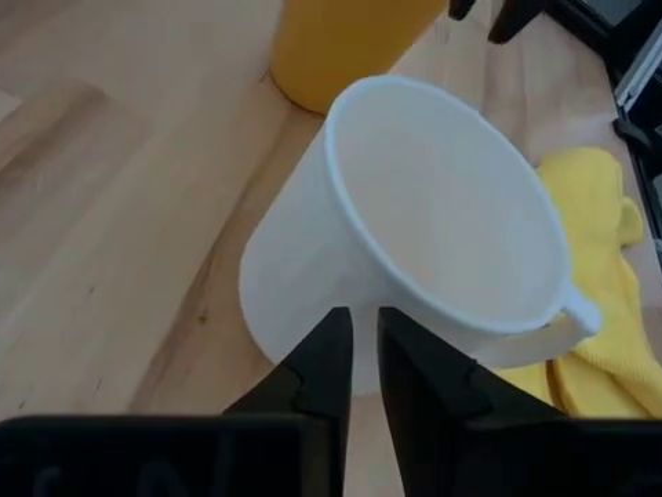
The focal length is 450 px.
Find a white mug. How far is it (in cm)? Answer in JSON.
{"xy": [411, 227], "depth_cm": 17.4}
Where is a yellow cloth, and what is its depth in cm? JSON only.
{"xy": [607, 380], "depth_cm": 24.5}
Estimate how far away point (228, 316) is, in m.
0.176
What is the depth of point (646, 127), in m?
0.625
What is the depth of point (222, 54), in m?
0.249
